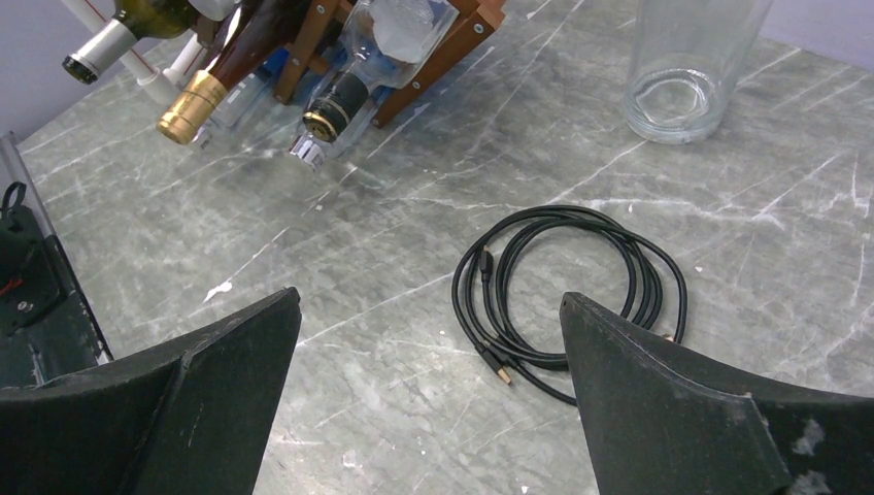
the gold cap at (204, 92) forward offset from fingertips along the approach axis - 27.0 cm.
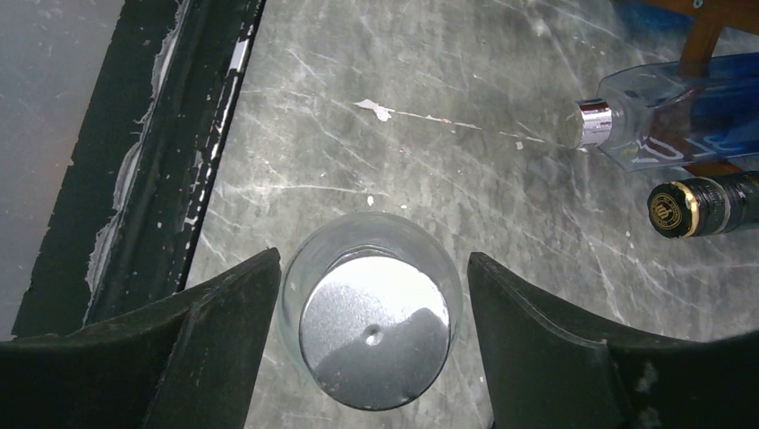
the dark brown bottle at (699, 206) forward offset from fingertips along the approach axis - 3.6 cm.
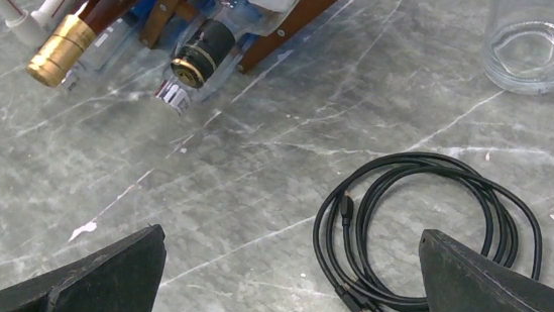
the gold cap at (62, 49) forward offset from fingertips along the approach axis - 25.6 cm.
